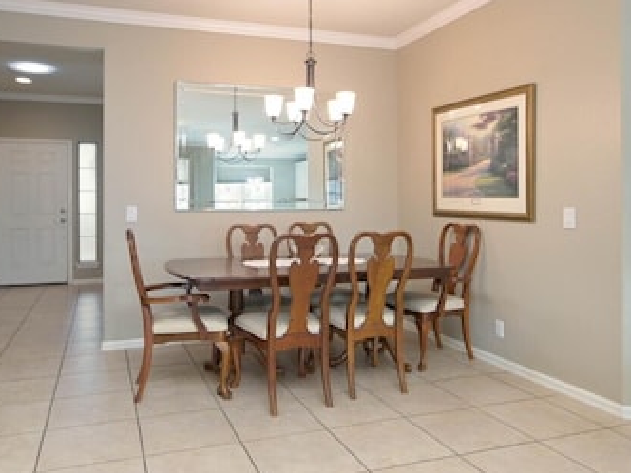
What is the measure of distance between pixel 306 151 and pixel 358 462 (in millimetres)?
3020

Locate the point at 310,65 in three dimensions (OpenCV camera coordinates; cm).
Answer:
(-4, -119, 366)

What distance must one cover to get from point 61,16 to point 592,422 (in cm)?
454

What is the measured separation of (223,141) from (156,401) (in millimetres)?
2274

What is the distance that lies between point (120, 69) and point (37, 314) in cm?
290

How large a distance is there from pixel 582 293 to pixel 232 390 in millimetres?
2213

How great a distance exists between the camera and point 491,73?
12.9ft

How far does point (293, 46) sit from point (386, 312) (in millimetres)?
2522

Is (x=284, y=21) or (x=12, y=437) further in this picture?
(x=284, y=21)

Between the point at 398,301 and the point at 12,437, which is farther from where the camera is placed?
the point at 398,301

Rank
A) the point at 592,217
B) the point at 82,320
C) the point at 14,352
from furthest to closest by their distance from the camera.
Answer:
the point at 82,320 → the point at 14,352 → the point at 592,217

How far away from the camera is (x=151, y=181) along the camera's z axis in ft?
14.5

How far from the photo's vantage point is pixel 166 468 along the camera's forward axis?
2474 millimetres

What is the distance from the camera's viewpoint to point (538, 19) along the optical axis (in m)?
3.48

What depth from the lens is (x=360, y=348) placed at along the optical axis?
459cm

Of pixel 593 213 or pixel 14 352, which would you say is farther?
pixel 14 352

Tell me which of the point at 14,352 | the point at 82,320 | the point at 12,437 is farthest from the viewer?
the point at 82,320

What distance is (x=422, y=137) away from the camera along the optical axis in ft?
15.6

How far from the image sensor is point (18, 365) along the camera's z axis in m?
3.91

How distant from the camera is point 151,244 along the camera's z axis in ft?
14.6

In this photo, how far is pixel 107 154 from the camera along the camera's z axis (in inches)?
168

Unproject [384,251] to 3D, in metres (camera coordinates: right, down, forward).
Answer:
(0.42, 0.08, 3.33)

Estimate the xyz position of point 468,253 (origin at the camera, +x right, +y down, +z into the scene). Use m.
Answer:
(1.14, 0.11, 4.14)
